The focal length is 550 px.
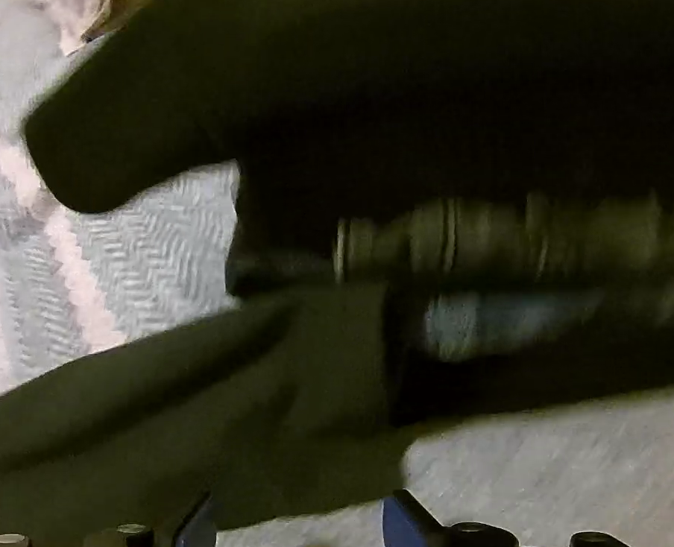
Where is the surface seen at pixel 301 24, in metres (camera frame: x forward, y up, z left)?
(0.162, 0.079, 0.010)

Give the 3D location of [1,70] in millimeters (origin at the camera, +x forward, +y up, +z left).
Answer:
(555, 266, 397)

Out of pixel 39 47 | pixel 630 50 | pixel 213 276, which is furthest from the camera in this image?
pixel 39 47

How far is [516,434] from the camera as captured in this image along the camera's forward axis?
18.6 cm

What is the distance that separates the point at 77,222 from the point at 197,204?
10.1cm

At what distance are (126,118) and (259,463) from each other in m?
0.137

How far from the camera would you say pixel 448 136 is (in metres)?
0.177

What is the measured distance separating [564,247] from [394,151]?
0.221ft

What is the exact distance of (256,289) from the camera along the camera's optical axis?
215 mm

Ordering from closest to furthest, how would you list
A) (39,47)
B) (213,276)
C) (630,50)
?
(630,50) → (213,276) → (39,47)

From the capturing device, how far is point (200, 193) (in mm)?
330

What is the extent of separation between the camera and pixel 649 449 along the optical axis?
16.7 cm

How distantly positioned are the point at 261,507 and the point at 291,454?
0.024 m

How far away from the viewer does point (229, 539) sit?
0.199 metres

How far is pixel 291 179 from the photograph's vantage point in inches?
7.53

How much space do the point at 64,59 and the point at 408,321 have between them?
494mm

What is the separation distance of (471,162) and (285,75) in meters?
0.067

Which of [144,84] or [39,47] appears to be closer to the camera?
[144,84]

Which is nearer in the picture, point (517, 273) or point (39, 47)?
point (517, 273)

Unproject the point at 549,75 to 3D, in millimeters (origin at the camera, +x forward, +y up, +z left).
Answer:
(161, 65, -68)

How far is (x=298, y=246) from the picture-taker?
20.1 cm

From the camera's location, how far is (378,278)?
197mm

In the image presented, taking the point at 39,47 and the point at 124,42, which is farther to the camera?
the point at 39,47
